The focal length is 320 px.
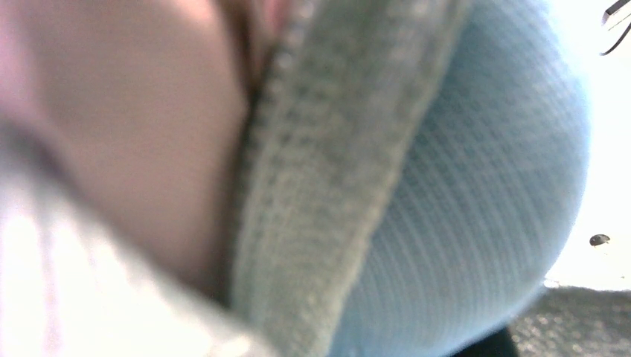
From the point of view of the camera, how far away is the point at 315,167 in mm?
61

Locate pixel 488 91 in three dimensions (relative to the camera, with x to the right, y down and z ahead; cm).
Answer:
(3.4, -1.8, 6.1)

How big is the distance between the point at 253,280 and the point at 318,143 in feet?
0.10

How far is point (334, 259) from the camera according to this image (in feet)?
0.20

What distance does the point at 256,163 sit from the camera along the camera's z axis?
0.208 feet

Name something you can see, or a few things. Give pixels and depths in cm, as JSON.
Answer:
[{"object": "blue case", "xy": [484, 186], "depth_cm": 6.2}]

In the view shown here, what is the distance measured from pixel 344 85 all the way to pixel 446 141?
22mm

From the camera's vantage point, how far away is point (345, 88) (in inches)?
2.37

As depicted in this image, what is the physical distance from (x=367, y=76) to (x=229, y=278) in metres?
0.05

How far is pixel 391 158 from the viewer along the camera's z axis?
0.06m

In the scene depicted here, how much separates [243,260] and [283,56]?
0.132ft

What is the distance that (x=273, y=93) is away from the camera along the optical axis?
62 mm

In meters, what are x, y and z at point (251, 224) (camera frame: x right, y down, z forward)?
(-0.012, 0.008, 0.064)

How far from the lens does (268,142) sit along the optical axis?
0.06m

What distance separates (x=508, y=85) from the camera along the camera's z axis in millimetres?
62
